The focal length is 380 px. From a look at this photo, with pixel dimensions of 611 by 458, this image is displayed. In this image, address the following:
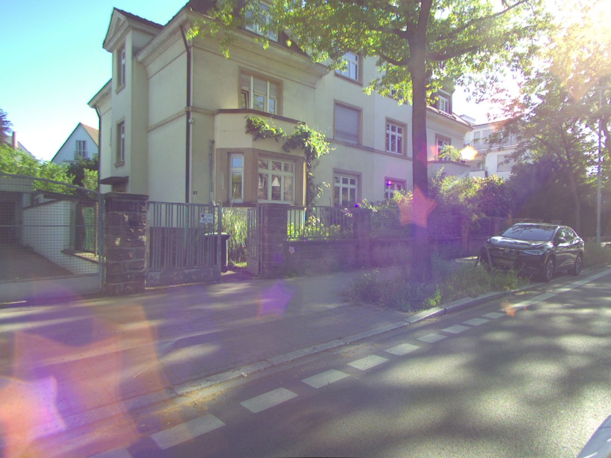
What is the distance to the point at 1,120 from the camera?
127 feet

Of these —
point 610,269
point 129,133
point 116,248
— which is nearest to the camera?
point 116,248

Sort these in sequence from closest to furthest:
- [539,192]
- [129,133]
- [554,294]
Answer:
[554,294] → [129,133] → [539,192]

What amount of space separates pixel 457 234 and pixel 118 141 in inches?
612

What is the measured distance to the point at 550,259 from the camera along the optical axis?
1033 centimetres

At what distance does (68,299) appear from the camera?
6.63 metres

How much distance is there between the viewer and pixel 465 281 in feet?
27.0

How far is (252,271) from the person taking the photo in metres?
9.99

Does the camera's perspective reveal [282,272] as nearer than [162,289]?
No

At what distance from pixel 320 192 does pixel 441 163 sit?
958 centimetres

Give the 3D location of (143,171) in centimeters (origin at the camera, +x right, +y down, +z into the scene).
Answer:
(-688, -235, 1637)

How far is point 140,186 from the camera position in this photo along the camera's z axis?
1629 centimetres

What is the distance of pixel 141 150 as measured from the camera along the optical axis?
53.4 ft

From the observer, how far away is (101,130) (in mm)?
22260

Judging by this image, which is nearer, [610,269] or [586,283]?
[586,283]

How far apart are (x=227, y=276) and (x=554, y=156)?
28.4 m

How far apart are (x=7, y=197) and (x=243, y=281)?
17.2 m

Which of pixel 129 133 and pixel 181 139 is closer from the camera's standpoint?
pixel 181 139

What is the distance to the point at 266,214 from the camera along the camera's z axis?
9.31 m

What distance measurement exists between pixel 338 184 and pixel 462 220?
587 cm

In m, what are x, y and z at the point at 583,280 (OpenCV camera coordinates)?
(7.94, 1.42, 10.56)

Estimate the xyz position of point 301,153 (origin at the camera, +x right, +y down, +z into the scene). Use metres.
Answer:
(-0.17, -2.84, 14.83)

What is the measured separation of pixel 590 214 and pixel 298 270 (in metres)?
30.8
